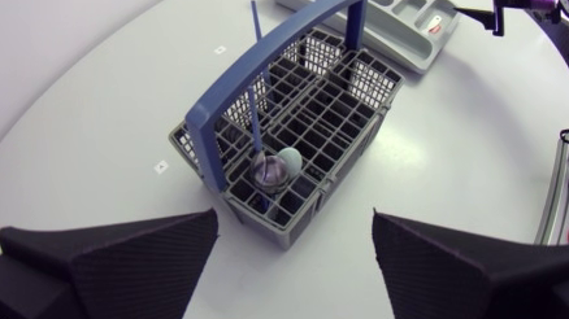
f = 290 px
Query: I'd like the distance from the camera to the spot at pixel 224,43. (in m) Roughly is fine. Format: JSON
Result: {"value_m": 0.50}
Query: I need to know: is the basket at 311,113 over 0.5 m from the camera? Format: JSON
Result: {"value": false}
Query: Distance from camera to the spot at pixel 476,196: does it exceed 0.6 m? Format: JSON
Result: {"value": false}
